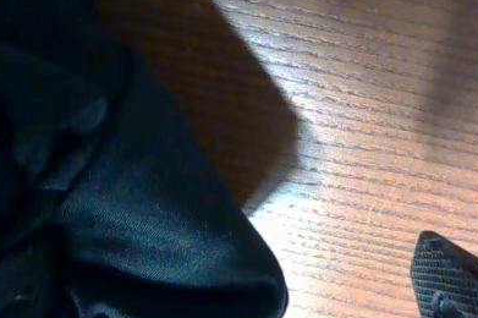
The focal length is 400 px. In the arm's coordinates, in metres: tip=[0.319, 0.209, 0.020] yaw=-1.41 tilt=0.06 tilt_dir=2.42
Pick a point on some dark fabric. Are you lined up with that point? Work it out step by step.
Dark fabric: pixel (20, 137)
Where the gripper would land: (235, 238)
Offset right in the image ~ -0.047 m
Offset up in the image ~ 0.030 m
Image right, in the arm's axes = (cos(yaw), sin(yaw)) = (cos(-1.41), sin(-1.41)) = (0.160, -0.987)
Image up, in the arm's axes = (-sin(yaw), cos(yaw)) = (0.987, 0.160)
Move = offset right * image right + offset up * image up = -0.047 * (0.160, -0.987) + 0.030 * (0.987, 0.160) = (0.022, 0.051) m
New position = tip + move = (0.319, 0.209) + (0.022, 0.051) = (0.341, 0.260) m
Distance to move = sqrt(0.022**2 + 0.051**2) = 0.056 m
Lined up (within 0.02 m)? 0.056 >= 0.02, so no
